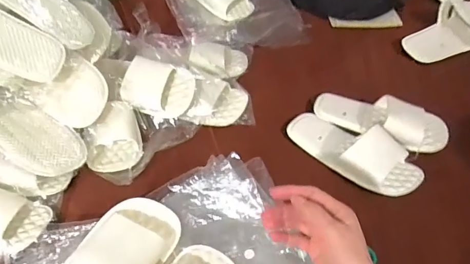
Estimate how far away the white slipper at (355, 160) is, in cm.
66.8
